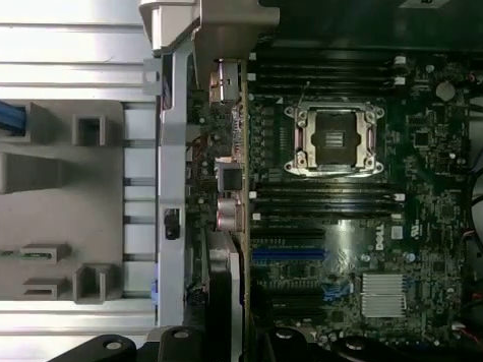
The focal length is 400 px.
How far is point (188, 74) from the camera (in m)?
0.270
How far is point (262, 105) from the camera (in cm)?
40.2
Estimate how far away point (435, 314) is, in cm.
41.5
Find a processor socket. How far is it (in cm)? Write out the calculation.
Location: (334, 132)
Opposite edges: (294, 139), (375, 139)
Size in pixels = 375 − 294 = 81 px
Real size ≈ 8.3 cm
Depth = focal length × real size ÷ size in pixels = 400 × 8.3 ÷ 81 = 41.0 cm
